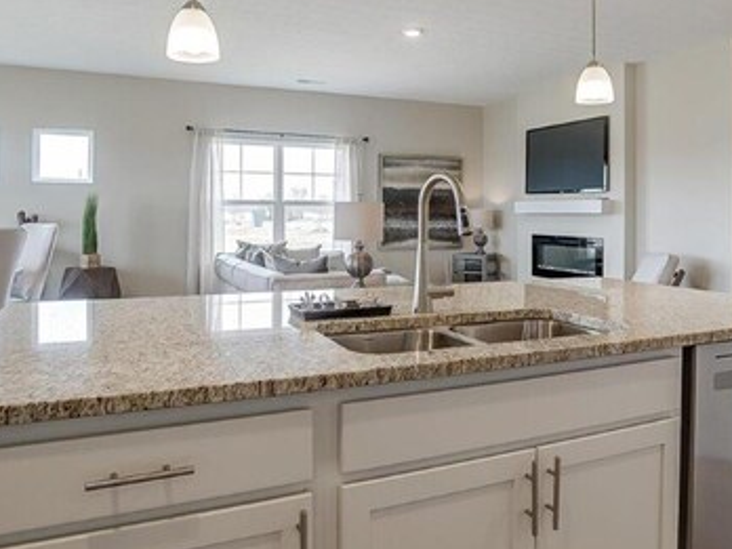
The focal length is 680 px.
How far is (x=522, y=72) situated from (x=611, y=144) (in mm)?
1112

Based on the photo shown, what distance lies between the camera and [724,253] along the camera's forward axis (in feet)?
17.2

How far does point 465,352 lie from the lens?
1.39 m

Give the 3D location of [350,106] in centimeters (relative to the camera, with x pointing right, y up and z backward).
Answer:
(-16, 192, -792)

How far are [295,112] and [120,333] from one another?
638cm

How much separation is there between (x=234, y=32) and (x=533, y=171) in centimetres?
348

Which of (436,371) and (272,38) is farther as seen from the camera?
(272,38)

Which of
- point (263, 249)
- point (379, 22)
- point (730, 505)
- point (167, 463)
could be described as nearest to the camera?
point (167, 463)

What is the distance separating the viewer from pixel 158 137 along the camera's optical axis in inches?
285

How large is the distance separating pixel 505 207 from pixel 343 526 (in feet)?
23.6

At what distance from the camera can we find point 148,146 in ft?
23.7

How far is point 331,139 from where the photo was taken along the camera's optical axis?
783 centimetres

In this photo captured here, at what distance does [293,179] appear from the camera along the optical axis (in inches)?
308

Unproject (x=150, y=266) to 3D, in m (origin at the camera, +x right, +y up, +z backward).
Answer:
(-2.21, 0.08, -7.27)

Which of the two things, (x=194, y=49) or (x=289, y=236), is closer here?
(x=194, y=49)

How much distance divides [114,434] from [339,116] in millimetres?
7087

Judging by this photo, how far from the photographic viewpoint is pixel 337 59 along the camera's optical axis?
620 centimetres

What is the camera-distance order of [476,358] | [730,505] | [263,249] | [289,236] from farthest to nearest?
[289,236]
[263,249]
[730,505]
[476,358]

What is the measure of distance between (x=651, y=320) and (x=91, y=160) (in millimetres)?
6454

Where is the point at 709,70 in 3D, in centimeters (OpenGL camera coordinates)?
(278, 165, -537)

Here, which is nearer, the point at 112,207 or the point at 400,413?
the point at 400,413

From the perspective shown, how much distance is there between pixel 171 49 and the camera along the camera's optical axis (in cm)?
222

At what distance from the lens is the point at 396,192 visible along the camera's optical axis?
8.12 m
